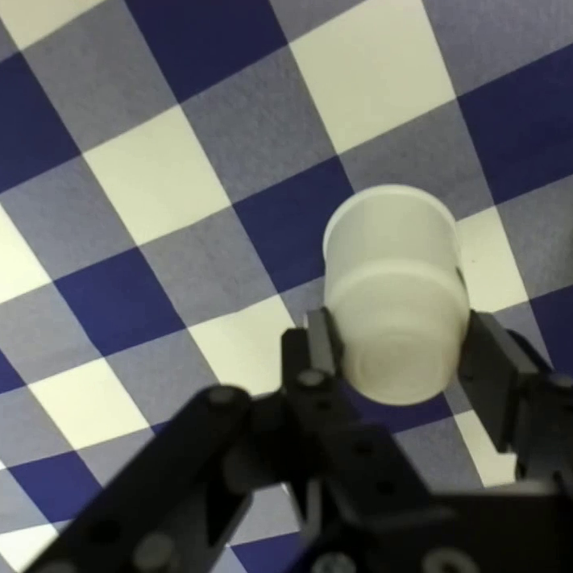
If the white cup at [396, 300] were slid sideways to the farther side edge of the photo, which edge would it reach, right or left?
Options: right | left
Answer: left
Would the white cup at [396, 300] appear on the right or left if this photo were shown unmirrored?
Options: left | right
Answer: right
